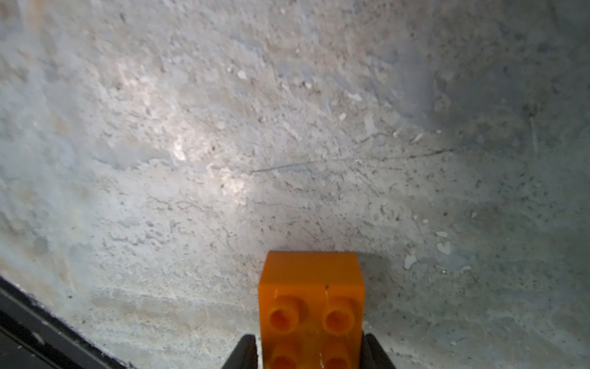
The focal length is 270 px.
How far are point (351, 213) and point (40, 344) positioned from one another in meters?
0.136

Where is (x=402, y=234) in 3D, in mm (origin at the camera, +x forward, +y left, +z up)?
(93, -38, -17)

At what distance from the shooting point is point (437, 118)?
8.3 centimetres

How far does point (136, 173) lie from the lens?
0.091 metres

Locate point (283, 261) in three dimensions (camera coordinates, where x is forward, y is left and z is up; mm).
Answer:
(90, 4, -24)

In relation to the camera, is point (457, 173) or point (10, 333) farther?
point (10, 333)

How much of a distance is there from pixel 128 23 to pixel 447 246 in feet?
0.394

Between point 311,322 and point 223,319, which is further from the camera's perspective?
point 223,319

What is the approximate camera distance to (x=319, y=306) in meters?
0.079

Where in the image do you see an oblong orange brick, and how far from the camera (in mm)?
(311, 290), 78 mm

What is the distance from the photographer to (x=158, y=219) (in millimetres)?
95

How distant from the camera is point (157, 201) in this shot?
0.093m

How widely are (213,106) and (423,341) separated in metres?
0.113

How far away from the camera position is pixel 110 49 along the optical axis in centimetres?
8.1

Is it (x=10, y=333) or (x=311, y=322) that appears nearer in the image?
(x=311, y=322)

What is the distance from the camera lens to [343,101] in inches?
3.25

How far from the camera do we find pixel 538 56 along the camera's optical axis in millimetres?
77

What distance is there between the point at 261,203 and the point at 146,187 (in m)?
0.039
